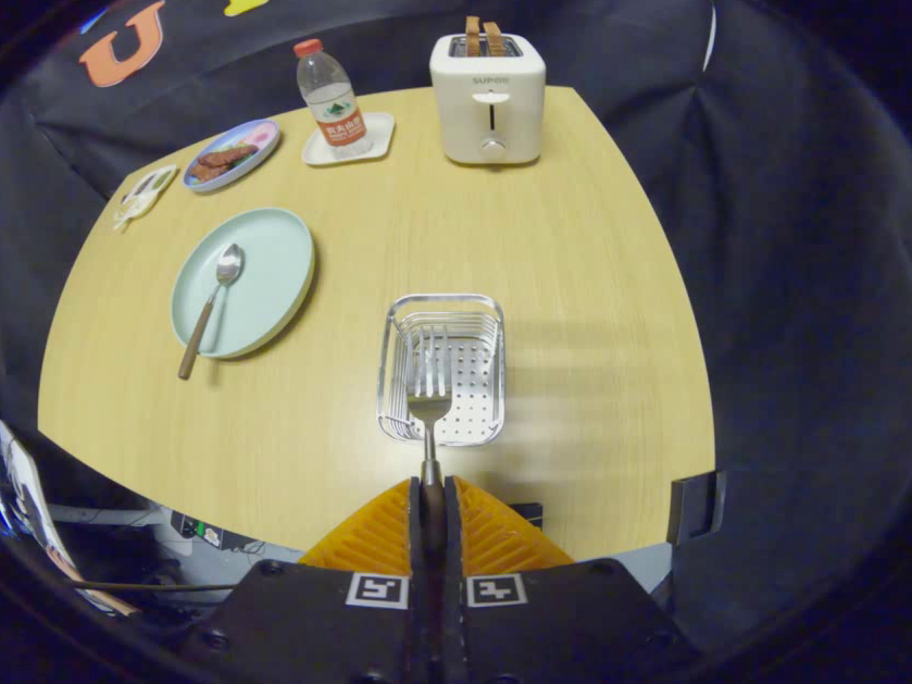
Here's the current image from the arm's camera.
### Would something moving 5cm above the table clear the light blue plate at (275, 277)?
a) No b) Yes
b) Yes

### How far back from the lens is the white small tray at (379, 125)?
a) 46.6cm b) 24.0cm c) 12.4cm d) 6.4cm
a) 46.6cm

